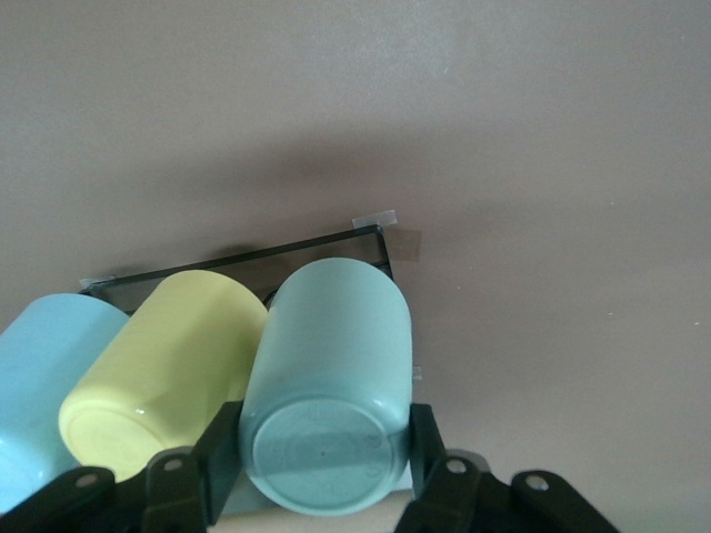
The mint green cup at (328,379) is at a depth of 5.1 inches.
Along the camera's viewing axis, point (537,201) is 11.7 inches out.
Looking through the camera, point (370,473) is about 5.3 inches away.
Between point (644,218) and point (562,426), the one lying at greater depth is point (562,426).
